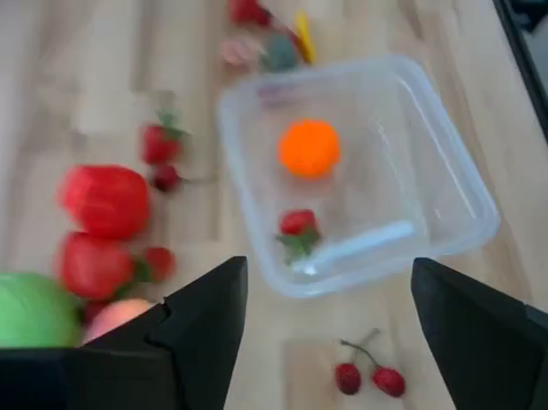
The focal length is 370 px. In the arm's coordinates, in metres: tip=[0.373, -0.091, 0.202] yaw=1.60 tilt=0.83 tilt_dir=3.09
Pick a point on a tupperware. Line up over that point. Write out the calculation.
Tupperware: at (326, 283)
Spot straight below the gripper: (291, 349)
Gap right in the image ≈ 0.018 m
Gap up in the image ≈ 0.031 m
Image right, in the arm's axes = (cos(yaw), sin(yaw)) = (cos(1.60), sin(1.60)) = (-0.029, 1.000)
Image up, in the arm's axes = (-sin(yaw), cos(yaw)) = (-1.000, -0.029)
Move = gap right × image right + gap up × image up = 0.018 × (-0.029, 1.000) + 0.031 × (-1.000, -0.029) = (-0.032, 0.017) m
New position = tip + move = (0.373, -0.091) + (-0.032, 0.017) = (0.341, -0.074) m
Distance to move = √((-0.032)² + 0.017²) = 0.036 m
Lined up already (within 0.02 m)? 0.036 ≥ 0.02, so no
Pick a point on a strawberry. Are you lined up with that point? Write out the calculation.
Strawberry: at (296, 223)
Spot straight below the gripper: (291, 349)
Gap right in the image ≈ 0.002 m
Gap up in the image ≈ 0.087 m
Image right, in the arm's axes = (cos(yaw), sin(yaw)) = (cos(1.60), sin(1.60)) = (-0.029, 1.000)
Image up, in the arm's axes = (-sin(yaw), cos(yaw)) = (-1.000, -0.029)
Move = gap right × image right + gap up × image up = 0.002 × (-0.029, 1.000) + 0.087 × (-1.000, -0.029) = (-0.087, -0.001) m
New position = tip + move = (0.373, -0.091) + (-0.087, -0.001) = (0.286, -0.092) m
Distance to move = √((-0.087)² + (-0.001)²) = 0.087 m
Lined up (within 0.02 m)? 0.087 ≥ 0.02, so no
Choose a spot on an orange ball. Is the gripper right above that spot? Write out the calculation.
Orange ball: at (309, 147)
Spot straight below the gripper: (291, 349)
Gap right in the image ≈ 0.010 m
Gap up in the image ≈ 0.147 m
Image right, in the arm's axes = (cos(yaw), sin(yaw)) = (cos(1.60), sin(1.60)) = (-0.029, 1.000)
Image up, in the arm's axes = (-sin(yaw), cos(yaw)) = (-1.000, -0.029)
Move = gap right × image right + gap up × image up = 0.010 × (-0.029, 1.000) + 0.147 × (-1.000, -0.029) = (-0.147, 0.006) m
New position = tip + move = (0.373, -0.091) + (-0.147, 0.006) = (0.226, -0.085) m
Distance to move = √((-0.147)² + 0.006²) = 0.147 m
Lined up (within 0.02 m)? 0.147 ≥ 0.02, so no
